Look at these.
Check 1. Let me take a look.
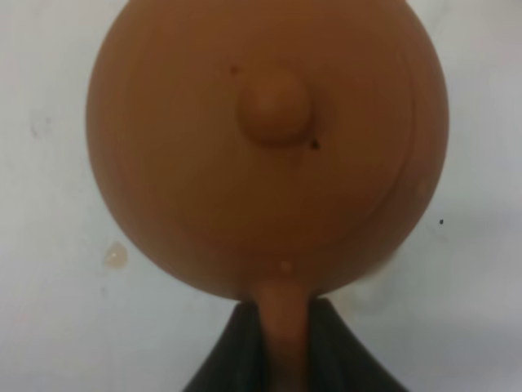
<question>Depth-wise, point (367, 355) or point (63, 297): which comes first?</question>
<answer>point (367, 355)</answer>
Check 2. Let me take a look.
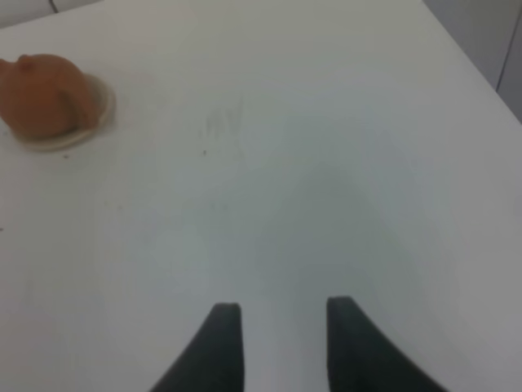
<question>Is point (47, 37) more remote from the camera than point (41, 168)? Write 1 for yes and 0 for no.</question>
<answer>1</answer>
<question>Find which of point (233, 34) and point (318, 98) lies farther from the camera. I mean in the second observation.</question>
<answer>point (233, 34)</answer>
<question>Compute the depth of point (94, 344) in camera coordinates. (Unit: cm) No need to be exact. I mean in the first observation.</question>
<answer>24</answer>
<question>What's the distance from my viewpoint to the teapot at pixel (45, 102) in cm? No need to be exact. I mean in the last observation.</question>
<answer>47</answer>
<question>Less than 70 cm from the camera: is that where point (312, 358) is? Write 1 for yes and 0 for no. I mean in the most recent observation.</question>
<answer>1</answer>
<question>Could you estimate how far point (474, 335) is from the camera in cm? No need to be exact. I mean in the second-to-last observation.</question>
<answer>26</answer>
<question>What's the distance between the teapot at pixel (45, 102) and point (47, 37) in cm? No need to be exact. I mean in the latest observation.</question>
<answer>24</answer>
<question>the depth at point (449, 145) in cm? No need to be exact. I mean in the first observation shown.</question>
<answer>27</answer>
